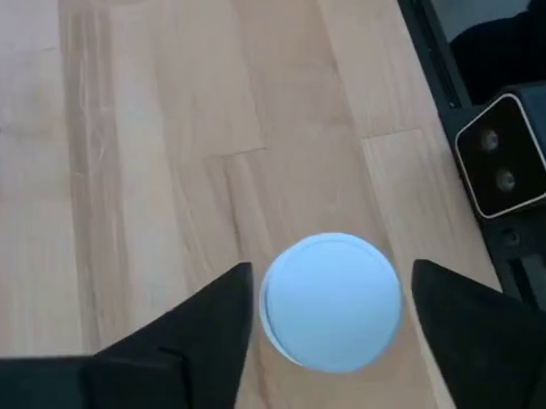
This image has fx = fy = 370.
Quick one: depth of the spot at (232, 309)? The spot at (232, 309) sits about 3.2 inches away.
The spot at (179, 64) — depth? I'd say 7.7 inches.
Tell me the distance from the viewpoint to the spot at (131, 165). Roughly 7.2 inches.
